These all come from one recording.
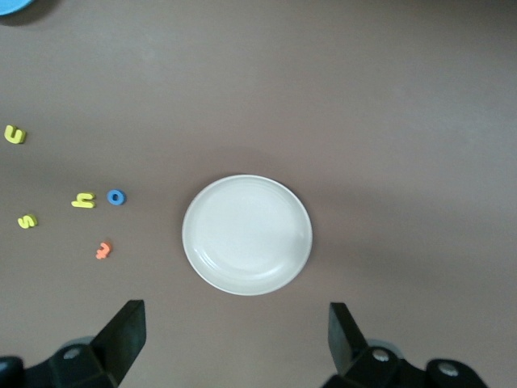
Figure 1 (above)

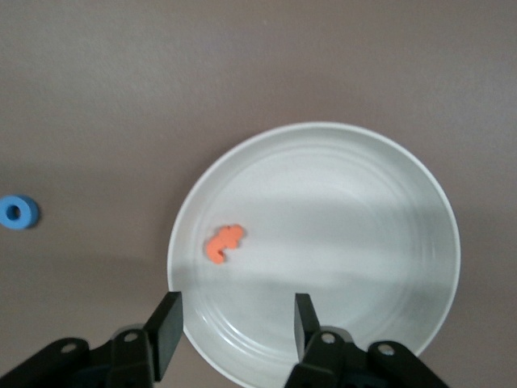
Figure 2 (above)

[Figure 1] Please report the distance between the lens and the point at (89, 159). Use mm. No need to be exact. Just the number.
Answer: 485
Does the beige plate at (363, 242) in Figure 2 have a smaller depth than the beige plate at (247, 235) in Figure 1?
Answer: yes
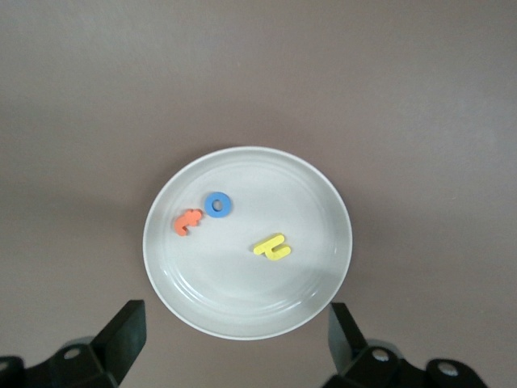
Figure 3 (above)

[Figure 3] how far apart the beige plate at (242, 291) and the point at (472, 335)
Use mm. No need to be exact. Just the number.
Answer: 277
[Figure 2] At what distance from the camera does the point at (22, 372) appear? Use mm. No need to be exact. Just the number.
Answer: 96
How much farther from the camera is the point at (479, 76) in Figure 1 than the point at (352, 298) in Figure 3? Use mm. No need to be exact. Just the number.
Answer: 93
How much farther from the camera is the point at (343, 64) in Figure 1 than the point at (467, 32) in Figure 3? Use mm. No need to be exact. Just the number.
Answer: 156
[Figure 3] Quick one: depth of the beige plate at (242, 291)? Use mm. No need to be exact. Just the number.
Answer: 330
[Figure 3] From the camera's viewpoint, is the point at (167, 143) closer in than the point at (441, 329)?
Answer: yes
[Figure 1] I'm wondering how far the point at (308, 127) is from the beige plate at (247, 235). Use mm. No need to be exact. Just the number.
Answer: 192
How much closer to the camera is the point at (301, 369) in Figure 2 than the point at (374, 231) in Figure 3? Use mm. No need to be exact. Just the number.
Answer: 234
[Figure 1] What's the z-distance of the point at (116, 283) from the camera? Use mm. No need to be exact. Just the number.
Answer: 537
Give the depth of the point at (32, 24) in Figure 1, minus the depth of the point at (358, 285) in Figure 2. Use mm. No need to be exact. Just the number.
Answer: 207
